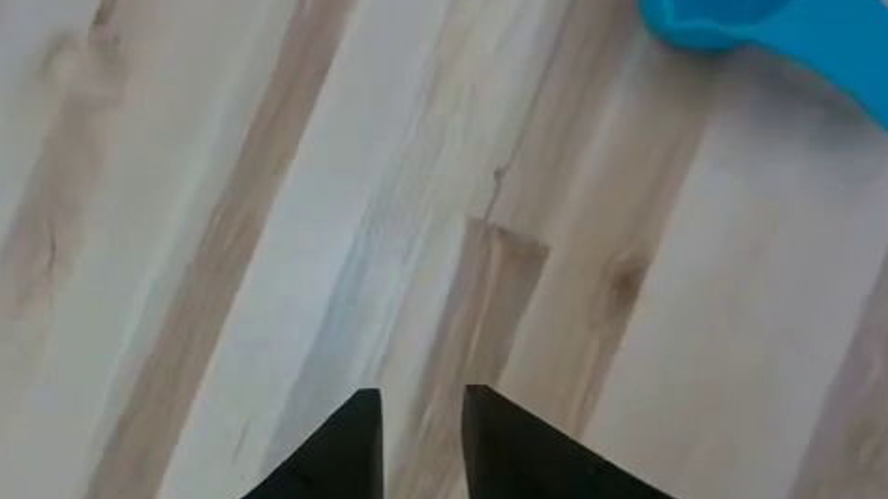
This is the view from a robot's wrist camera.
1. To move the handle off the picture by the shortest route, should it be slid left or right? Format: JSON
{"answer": "right"}
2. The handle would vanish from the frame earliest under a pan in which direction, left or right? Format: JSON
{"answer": "left"}
